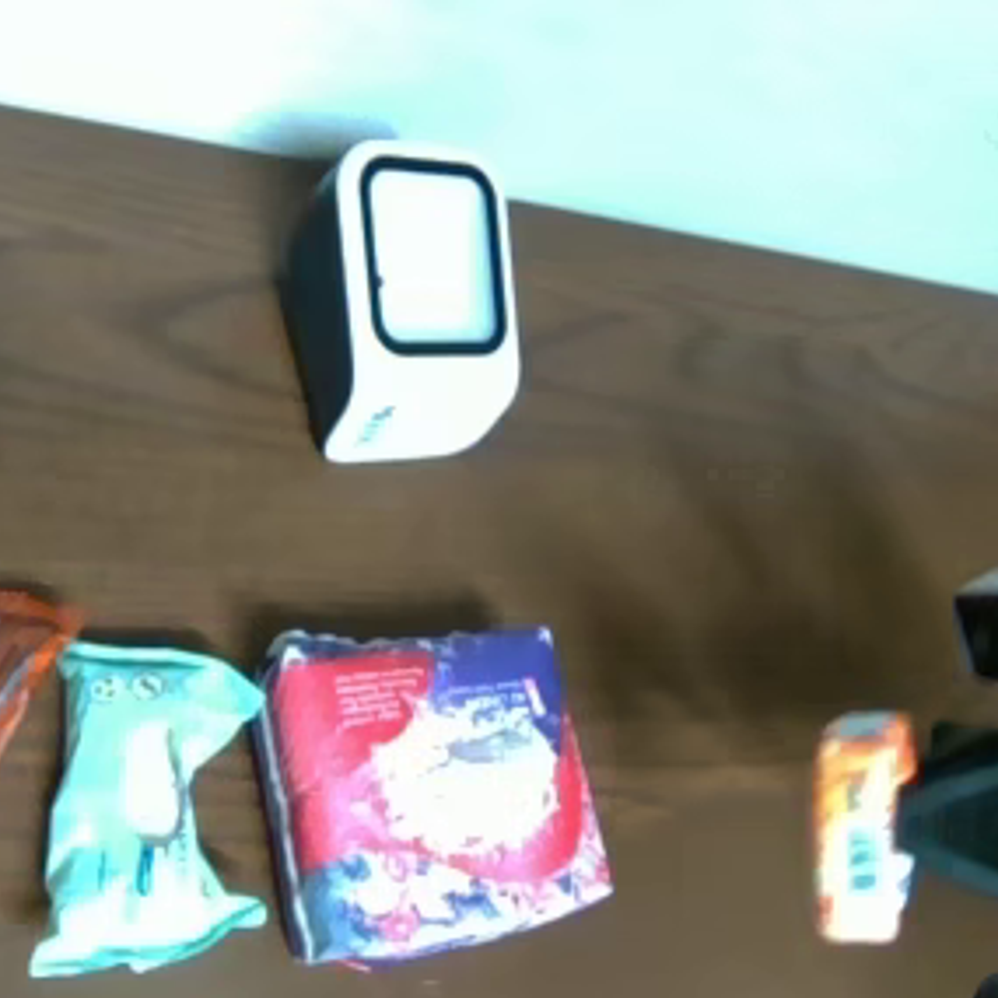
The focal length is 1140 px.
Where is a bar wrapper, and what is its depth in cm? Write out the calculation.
Pixel: (435, 828)
Edge pixels: (271, 810), (578, 755)
Span in pixels = √((578 − 271)² + (810 − 755)²) = 312 px
True span ≈ 13.0 cm
Distance from the camera = focal length × true span ÷ span in pixels = 1140 × 13.0 ÷ 312 = 47.5 cm
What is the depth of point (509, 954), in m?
0.503
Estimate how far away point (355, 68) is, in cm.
52.3
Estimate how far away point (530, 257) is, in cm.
63.7
